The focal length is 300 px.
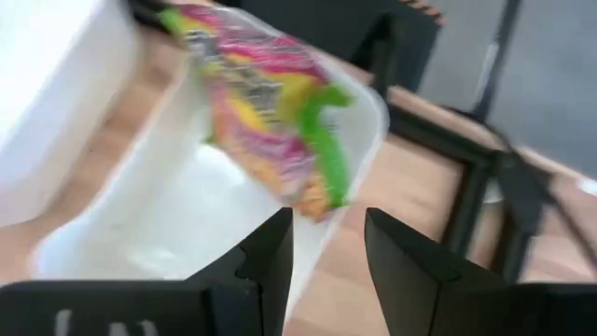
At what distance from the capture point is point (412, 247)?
0.238 ft

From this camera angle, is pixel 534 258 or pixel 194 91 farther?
pixel 534 258

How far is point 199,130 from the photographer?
0.802 feet

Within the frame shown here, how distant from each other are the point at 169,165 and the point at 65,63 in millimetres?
97

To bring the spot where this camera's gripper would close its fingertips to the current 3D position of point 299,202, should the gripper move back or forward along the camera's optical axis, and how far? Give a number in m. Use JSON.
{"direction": "forward", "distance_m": 0.078}

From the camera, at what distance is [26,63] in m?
0.167

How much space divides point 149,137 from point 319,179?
12.2 cm

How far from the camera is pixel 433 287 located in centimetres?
6.0

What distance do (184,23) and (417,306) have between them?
18.0cm

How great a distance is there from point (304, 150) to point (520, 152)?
0.725 ft

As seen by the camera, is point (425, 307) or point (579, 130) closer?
point (425, 307)

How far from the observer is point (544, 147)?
125.3cm

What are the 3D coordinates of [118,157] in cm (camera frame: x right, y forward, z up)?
(-15.1, 24.5, 1.0)

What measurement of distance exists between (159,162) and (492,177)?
288 millimetres

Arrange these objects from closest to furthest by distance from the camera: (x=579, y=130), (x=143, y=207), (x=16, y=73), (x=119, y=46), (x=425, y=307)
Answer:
(x=425, y=307) → (x=16, y=73) → (x=119, y=46) → (x=143, y=207) → (x=579, y=130)

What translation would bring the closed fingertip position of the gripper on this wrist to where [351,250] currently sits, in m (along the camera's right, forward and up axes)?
(0.032, 0.152, -0.052)

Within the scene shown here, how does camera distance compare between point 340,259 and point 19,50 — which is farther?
point 340,259

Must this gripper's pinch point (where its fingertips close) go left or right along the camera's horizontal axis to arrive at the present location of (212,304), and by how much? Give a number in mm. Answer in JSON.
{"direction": "left", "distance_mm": 21}

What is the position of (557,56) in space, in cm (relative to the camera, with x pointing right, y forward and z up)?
(112.2, 130.3, 49.8)

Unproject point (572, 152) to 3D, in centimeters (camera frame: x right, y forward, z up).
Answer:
(115.7, 126.8, 7.4)

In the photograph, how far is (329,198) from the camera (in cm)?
18.0

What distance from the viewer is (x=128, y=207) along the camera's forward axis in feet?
0.774

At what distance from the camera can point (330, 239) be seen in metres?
0.260

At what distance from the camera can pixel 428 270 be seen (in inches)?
2.46

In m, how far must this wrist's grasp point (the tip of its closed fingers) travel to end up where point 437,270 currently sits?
0.050

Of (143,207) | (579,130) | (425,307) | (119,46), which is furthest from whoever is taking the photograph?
(579,130)
